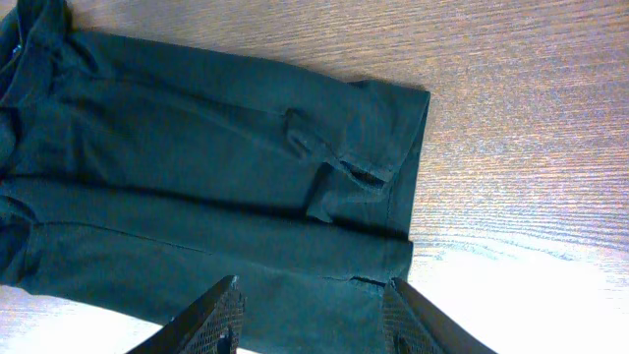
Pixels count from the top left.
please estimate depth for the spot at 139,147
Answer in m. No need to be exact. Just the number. 0.33
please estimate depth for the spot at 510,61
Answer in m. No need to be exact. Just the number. 0.26
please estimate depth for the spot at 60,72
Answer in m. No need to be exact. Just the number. 0.34
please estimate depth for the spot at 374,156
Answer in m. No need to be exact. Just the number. 0.28
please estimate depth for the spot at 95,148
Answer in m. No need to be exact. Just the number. 0.34
